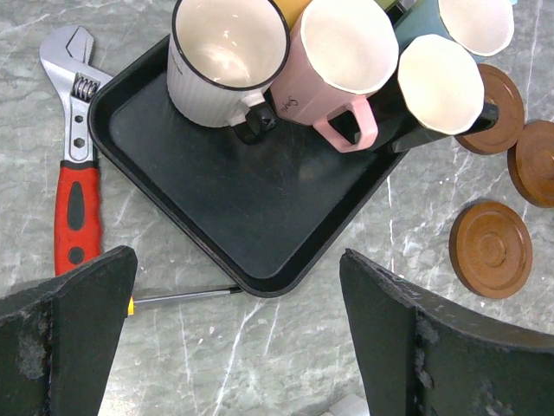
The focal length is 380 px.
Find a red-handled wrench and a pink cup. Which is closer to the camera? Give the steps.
Red-handled wrench: at (67, 47), depth ≈ 32.0 cm
Pink cup: at (339, 68), depth ≈ 29.0 cm
Compare the depths: 29.0 < 32.0
Closer to the camera: pink cup
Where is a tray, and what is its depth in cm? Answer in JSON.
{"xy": [263, 201], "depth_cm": 36.3}
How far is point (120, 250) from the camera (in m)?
0.14
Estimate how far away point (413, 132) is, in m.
0.30
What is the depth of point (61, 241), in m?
0.30
